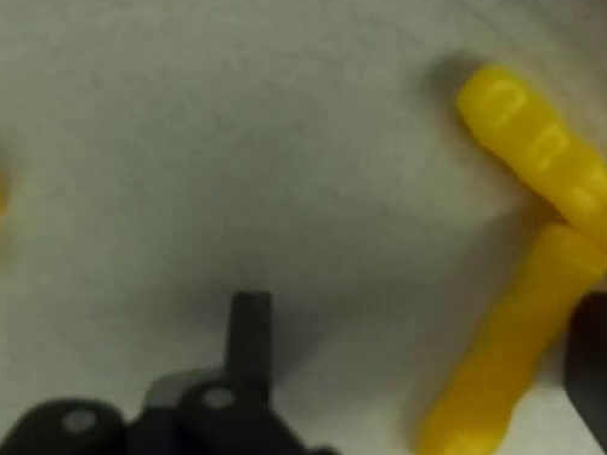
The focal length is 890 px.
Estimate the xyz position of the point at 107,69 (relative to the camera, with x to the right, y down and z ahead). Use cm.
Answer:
(-3.7, -2.9, 16.4)

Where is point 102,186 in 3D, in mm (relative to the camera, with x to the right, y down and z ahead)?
(-38, -8, 167)

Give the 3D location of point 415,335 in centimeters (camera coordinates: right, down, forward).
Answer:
(2.2, 2.1, 17.4)

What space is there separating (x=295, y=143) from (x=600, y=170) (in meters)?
0.055

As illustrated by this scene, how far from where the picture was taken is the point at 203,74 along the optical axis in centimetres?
16.5

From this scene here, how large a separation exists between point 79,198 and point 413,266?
0.065 meters

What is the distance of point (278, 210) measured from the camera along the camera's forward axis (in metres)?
0.170

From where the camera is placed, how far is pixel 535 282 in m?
0.166

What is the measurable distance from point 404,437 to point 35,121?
0.094 m

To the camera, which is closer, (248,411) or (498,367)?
(248,411)

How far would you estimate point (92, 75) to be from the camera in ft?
0.539

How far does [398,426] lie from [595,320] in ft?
0.143

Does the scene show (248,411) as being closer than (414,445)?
Yes

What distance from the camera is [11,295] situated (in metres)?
0.169

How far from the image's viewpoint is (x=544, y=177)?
16.2 centimetres

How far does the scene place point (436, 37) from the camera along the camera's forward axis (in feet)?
0.544

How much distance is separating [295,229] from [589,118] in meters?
0.058

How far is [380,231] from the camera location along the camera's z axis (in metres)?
0.171

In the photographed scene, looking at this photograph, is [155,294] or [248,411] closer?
[248,411]

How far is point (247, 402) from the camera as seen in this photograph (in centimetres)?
12.2

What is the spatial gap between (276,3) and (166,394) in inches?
2.95
